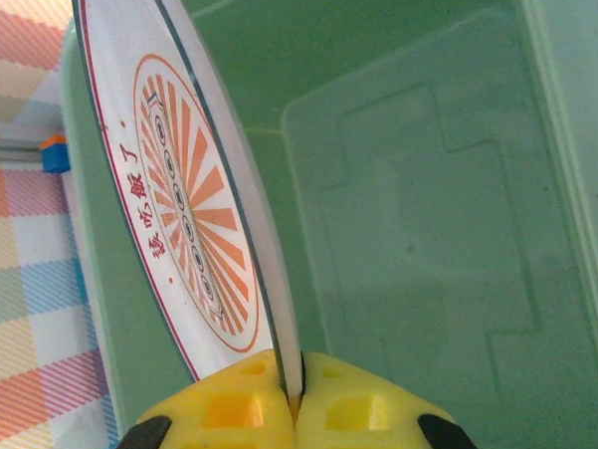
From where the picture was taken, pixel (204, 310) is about 16.5 centimetres away.
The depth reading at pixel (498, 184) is 26.9 centimetres.
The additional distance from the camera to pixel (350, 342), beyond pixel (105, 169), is 11.5 centimetres.
